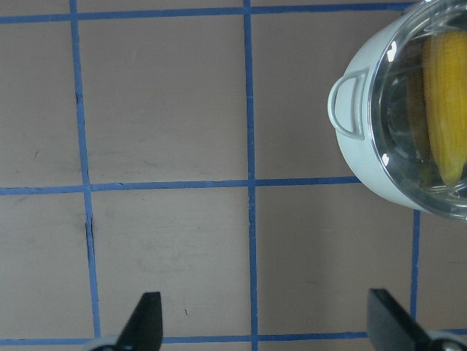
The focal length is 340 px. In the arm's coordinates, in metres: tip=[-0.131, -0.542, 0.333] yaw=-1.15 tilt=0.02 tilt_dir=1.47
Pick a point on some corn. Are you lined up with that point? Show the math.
Corn: pixel (445, 50)
Where the gripper would land: (247, 194)
Gap right in the image ≈ 0.224 m
Gap up in the image ≈ 0.175 m
Image right, in the arm's axes = (cos(yaw), sin(yaw)) = (cos(-1.15), sin(-1.15)) = (0.408, -0.913)
Image up, in the arm's axes = (-sin(yaw), cos(yaw)) = (0.913, 0.408)
Move = gap right * image right + gap up * image up = 0.224 * (0.408, -0.913) + 0.175 * (0.913, 0.408) = (0.251, -0.133) m
Target = tip + move = (-0.131, -0.542) + (0.251, -0.133) = (0.120, -0.675) m
Distance to move = sqrt(0.251^2 + (-0.133)^2) = 0.284 m
Lined up (within 0.02 m)? 0.284 >= 0.02, so no
